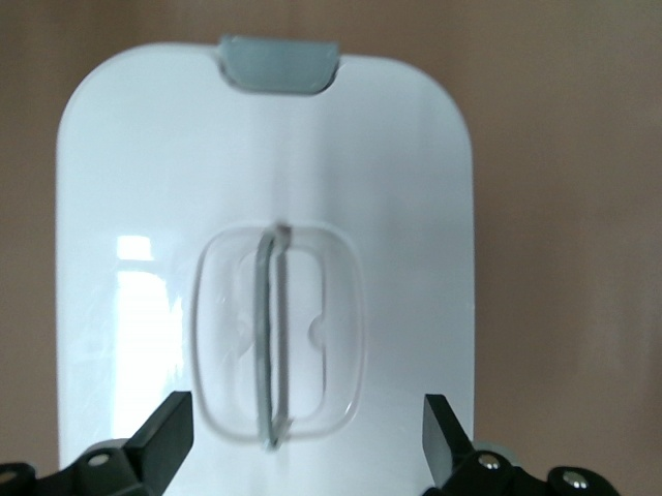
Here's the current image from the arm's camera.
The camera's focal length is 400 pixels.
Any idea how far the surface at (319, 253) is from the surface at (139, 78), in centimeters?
13.0 cm
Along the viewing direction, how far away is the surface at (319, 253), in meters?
0.221 m
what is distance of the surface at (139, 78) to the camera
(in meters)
0.204 m
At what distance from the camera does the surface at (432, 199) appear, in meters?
0.230 m
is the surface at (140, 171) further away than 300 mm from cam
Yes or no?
No
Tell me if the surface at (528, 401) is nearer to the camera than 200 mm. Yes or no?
No
